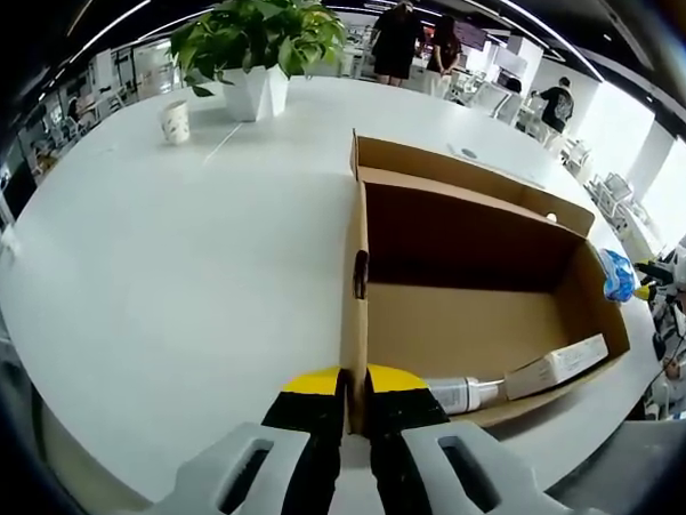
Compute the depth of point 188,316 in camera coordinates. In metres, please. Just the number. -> 0.182
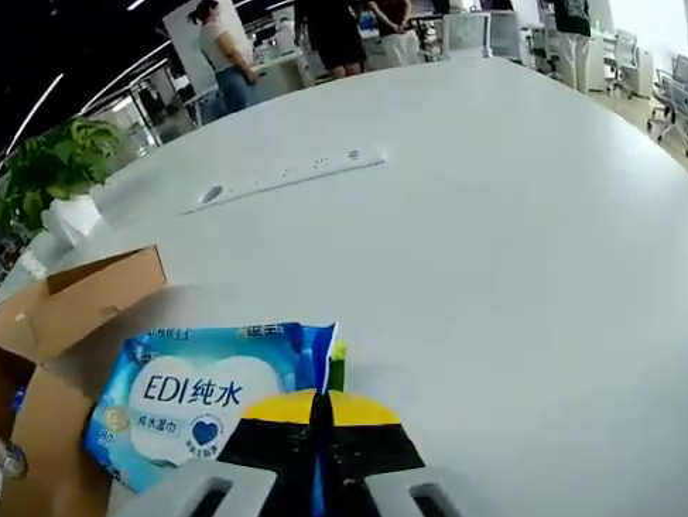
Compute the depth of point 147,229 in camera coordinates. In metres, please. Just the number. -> 0.429
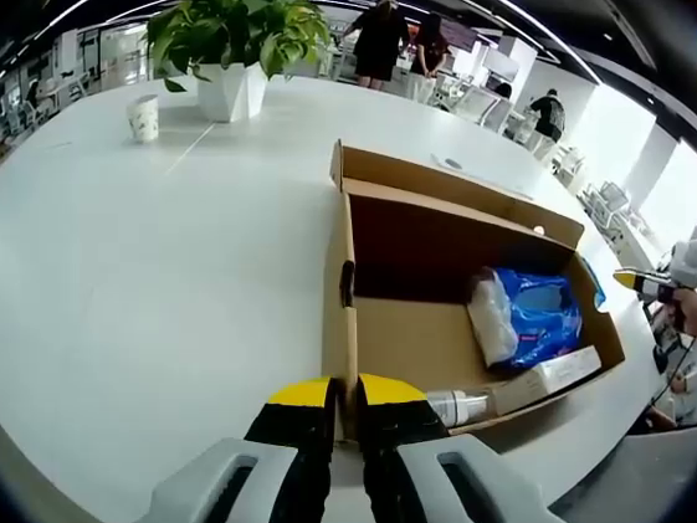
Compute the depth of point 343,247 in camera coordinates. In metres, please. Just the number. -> 0.143
